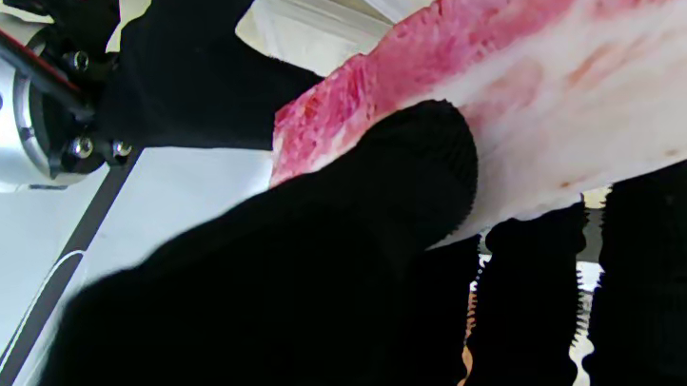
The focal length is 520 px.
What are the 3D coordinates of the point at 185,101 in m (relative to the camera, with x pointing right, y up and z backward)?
(-0.065, 0.039, -0.243)

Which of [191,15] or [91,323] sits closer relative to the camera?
[91,323]

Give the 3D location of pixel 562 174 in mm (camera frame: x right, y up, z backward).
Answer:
(43, 4, -96)

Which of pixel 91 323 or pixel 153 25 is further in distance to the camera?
pixel 153 25

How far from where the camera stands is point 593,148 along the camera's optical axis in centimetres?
9.2

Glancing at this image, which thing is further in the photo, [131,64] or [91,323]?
[131,64]

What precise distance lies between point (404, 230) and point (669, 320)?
0.068 m

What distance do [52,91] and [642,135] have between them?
0.782 ft

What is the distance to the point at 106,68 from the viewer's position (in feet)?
0.883

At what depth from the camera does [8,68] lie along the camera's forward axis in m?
0.244

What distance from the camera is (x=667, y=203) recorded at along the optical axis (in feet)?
0.342

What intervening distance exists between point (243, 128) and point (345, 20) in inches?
6.29

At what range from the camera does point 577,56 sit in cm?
9.6

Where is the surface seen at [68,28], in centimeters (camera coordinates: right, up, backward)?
(-11.9, 7.3, -26.2)

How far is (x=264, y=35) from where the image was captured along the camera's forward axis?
444 mm

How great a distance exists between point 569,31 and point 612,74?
0.013 m

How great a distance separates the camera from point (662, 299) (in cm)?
10.0

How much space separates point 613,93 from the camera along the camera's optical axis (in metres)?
0.091

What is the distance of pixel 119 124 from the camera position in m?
0.262

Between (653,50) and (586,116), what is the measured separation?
0.017 meters

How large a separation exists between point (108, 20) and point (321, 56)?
0.182 metres
